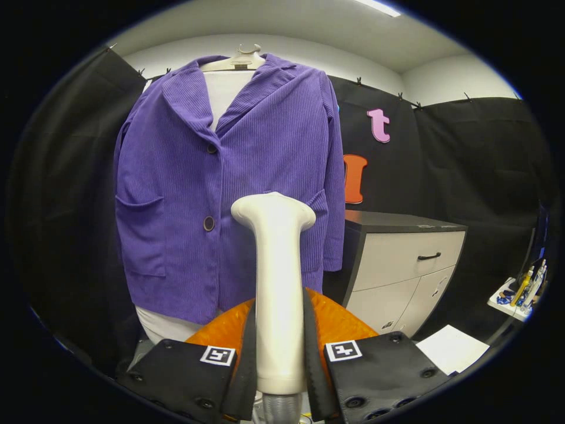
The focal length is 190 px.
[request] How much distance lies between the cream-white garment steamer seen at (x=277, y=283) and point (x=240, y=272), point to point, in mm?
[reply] 141 millimetres.
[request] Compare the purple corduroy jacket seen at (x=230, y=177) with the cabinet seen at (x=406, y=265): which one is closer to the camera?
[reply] The purple corduroy jacket.
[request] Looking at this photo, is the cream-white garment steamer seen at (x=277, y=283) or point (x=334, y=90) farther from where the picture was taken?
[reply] Point (x=334, y=90).
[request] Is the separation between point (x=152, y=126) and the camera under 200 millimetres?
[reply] No.
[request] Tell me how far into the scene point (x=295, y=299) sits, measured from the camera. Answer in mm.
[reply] 114 millimetres.
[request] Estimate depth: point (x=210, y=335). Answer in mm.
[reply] 77 millimetres.
